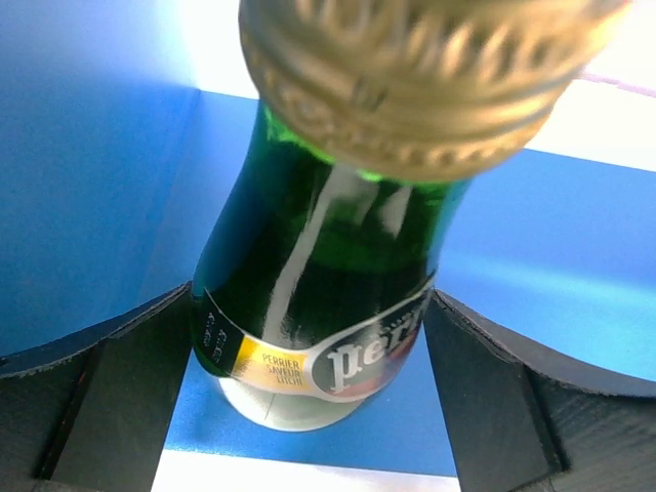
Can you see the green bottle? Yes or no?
yes
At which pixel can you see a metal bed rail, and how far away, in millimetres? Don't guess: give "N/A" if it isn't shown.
N/A
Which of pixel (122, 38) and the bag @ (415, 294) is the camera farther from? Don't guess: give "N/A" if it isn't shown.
N/A
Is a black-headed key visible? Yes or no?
no
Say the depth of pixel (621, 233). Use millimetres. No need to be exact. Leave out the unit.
246
